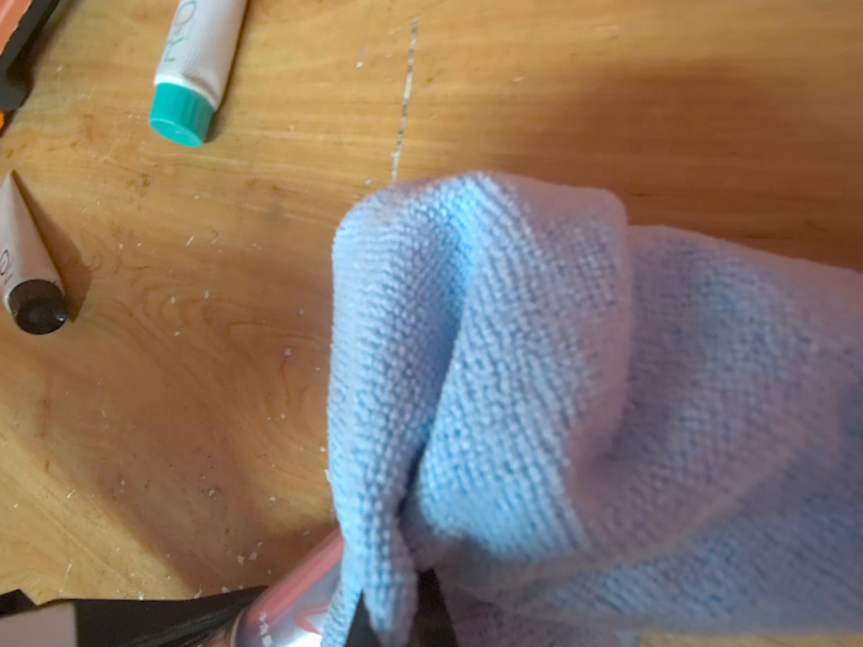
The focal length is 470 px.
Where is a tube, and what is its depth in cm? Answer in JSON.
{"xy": [207, 20], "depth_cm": 24.2}
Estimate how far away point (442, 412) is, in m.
0.079
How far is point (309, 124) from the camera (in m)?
0.227
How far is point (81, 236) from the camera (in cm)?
31.7
